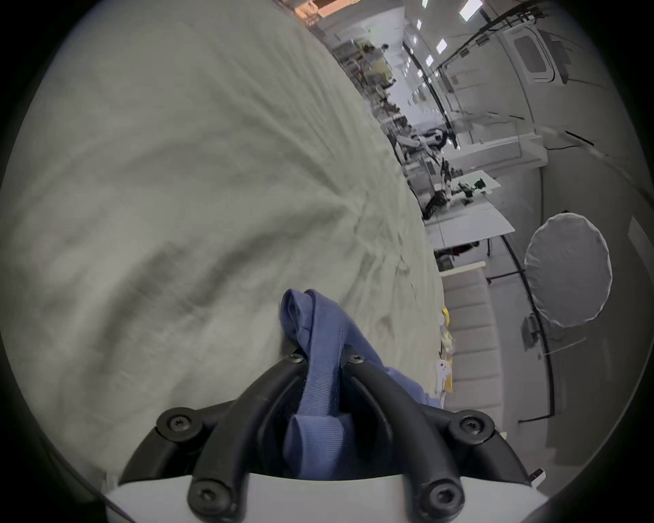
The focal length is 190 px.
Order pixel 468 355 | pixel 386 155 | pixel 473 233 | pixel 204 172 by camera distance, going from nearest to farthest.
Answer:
pixel 204 172, pixel 386 155, pixel 468 355, pixel 473 233

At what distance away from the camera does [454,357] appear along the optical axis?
86.7cm

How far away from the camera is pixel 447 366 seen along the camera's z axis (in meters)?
0.622

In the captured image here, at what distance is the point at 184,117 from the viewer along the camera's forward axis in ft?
0.246

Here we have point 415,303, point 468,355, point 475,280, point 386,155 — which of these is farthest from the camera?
point 475,280

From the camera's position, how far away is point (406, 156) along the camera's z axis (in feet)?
11.246

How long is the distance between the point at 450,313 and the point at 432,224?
2.759 m

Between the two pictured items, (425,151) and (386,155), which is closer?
(386,155)

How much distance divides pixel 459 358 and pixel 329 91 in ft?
4.174

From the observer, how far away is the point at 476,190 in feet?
7.172

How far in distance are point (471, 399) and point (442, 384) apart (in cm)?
33.8

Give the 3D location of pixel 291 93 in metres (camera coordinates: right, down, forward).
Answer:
(-0.041, -0.195, 0.165)

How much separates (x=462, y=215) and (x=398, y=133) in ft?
6.642

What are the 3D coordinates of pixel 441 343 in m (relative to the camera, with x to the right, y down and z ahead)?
(0.582, 0.412, 0.827)

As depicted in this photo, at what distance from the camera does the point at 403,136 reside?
311.9 centimetres

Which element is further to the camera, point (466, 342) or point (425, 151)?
point (425, 151)

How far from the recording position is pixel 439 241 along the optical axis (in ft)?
9.192

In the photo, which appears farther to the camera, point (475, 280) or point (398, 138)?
point (398, 138)

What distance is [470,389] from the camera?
68.6 cm

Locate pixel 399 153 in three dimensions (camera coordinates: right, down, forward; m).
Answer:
(1.425, -2.170, 3.301)

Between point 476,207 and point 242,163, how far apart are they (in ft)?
13.961

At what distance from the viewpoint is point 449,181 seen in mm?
2251

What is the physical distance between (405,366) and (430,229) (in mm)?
3509
